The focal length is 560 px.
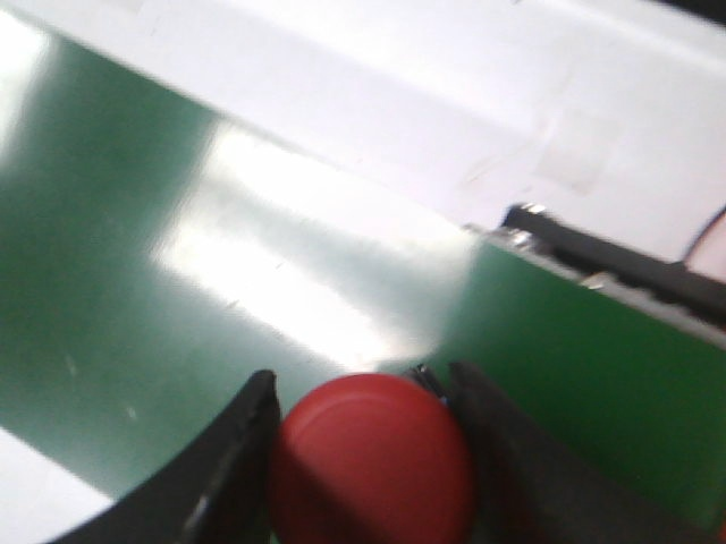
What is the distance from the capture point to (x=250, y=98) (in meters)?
0.315

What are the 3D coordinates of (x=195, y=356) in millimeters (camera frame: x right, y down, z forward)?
(-63, 38, 217)

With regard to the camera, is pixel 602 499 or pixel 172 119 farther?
pixel 172 119

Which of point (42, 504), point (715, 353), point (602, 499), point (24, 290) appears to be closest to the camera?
point (602, 499)

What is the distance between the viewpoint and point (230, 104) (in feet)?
1.034

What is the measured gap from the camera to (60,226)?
23.4 cm

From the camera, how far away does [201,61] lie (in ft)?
1.057

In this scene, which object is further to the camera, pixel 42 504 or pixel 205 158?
pixel 42 504

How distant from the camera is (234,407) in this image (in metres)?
0.095

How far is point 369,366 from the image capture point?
0.209 m

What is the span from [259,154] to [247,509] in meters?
0.168

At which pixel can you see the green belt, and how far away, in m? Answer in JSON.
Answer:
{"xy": [171, 285], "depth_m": 0.223}

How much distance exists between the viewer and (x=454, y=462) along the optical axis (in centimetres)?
8.7

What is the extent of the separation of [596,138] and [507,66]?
60mm

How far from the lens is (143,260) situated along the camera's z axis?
0.744 ft

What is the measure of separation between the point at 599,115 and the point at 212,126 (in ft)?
0.636

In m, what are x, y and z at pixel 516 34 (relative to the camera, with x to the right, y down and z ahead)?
(0.085, -0.121, 0.303)
